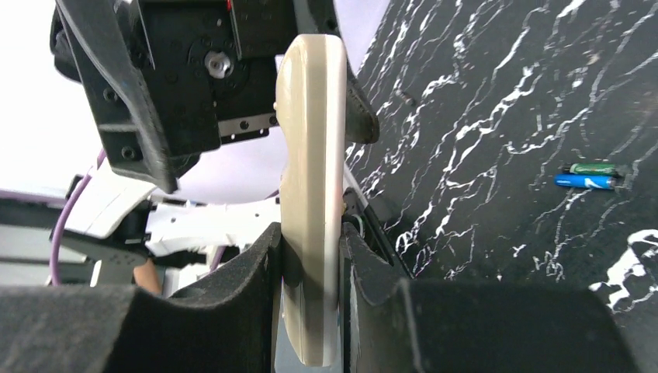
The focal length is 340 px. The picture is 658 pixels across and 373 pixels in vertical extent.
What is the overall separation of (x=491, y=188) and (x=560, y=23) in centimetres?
17.6

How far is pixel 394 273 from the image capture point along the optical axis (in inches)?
3.51

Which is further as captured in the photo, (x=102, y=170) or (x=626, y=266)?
(x=102, y=170)

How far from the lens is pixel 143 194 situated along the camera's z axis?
0.382 meters

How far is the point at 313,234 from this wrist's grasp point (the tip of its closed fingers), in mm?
34

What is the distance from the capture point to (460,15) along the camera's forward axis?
46.2 cm

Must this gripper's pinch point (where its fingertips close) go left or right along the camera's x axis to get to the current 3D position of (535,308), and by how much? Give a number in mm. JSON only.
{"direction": "right", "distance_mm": 28}

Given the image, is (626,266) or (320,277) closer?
(320,277)

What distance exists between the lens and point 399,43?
1.920 feet

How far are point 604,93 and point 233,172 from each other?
701mm

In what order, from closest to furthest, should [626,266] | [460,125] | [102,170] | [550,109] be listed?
[626,266] → [550,109] → [102,170] → [460,125]

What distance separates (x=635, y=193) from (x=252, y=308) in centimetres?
30.9

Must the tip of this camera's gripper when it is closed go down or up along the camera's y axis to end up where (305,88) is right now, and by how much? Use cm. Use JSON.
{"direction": "up", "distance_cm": 4.8}

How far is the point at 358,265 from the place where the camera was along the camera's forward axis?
0.093 m

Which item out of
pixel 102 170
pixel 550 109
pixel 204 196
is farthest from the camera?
pixel 204 196

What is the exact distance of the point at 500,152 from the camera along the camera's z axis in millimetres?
366

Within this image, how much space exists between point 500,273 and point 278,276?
0.971 ft

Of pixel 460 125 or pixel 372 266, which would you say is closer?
pixel 372 266

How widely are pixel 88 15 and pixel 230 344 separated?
16.2cm

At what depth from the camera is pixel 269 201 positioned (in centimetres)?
50.7

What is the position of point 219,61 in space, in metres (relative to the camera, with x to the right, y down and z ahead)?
(-0.066, -0.078, 0.202)

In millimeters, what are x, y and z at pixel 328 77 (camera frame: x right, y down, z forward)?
(0, -34, 102)

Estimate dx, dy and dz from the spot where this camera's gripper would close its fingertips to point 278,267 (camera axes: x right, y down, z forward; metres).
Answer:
(-0.010, 0.009, -0.032)

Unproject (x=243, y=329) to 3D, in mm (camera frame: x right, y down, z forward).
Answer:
(-17, 28, 67)

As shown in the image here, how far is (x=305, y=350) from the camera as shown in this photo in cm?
12.9

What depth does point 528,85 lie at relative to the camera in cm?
35.1

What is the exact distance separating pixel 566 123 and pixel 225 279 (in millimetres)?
344
